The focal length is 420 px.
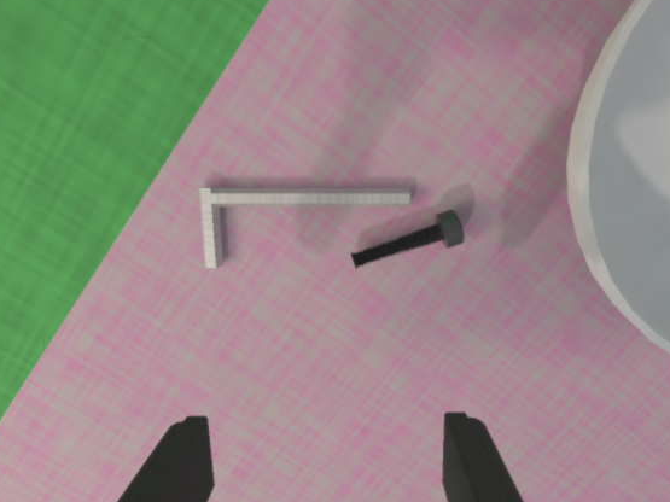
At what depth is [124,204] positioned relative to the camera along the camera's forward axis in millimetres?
182

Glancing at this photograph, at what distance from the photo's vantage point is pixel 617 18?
0.159m

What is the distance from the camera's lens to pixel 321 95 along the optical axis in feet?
0.554

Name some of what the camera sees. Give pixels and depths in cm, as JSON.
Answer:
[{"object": "hex key", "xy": [284, 199], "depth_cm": 17.1}, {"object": "bolt", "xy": [441, 231], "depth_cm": 16.8}]

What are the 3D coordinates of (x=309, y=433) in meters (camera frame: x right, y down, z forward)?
(-0.012, 0.089, 0.202)

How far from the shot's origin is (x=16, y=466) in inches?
8.30

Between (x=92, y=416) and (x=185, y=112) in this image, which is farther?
(x=92, y=416)

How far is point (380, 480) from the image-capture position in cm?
20.7

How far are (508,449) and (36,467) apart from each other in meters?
0.232

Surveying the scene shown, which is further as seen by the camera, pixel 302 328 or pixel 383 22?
pixel 302 328

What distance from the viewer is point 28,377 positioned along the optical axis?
200 millimetres

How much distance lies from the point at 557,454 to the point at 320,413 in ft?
0.390

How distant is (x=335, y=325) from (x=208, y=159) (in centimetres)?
9.0

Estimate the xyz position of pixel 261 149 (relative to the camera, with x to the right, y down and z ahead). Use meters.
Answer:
(-0.030, -0.042, 0.174)

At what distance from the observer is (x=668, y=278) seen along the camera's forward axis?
0.167 m

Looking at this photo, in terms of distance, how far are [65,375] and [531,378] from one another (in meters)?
0.218

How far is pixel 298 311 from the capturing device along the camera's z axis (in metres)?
0.189
